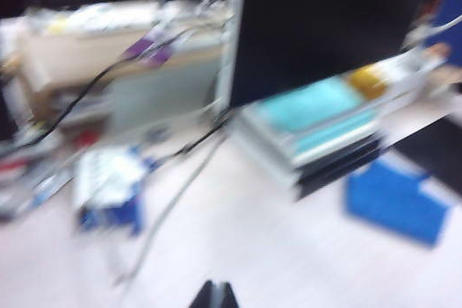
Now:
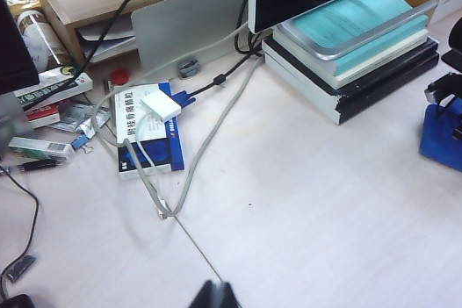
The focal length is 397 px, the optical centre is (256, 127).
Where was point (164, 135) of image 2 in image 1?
[127, 198]
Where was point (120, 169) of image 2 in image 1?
[81, 228]
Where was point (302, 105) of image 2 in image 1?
[262, 180]
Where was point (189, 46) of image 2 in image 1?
[161, 116]
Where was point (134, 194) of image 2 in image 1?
[93, 254]
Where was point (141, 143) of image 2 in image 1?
[104, 204]
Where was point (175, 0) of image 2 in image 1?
[154, 73]
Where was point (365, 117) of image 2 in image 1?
[320, 195]
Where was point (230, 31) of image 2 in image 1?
[201, 105]
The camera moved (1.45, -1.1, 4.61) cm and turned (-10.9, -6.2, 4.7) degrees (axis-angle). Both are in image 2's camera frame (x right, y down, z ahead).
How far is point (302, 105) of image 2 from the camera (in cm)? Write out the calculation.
Same point in image 1: (262, 180)
Lens distortion: small
Without the rotation = (262, 180) rotated by (10.9, 6.2, -4.7) degrees = (306, 102)
Parallax in x = 306 - 302 = 4 px, too small to triangulate
Depth by eye: about 74.2 cm
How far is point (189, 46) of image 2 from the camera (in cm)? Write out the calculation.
Same point in image 1: (161, 116)
Lens distortion: small
Without the rotation = (161, 116) rotated by (10.9, 6.2, -4.7) degrees = (200, 46)
Parallax in x = 200 - 189 = 11 px
Pixels from centre = 200 - 256 = -56 px
Depth = (focal length * move right - pixels from centre * move ahead) / parallax = (397 * 1.45 - (-56) * 4.61) / 11 = (575.65 - (-258.16)) / 11 = 833.81 / 11 = 75.8 cm
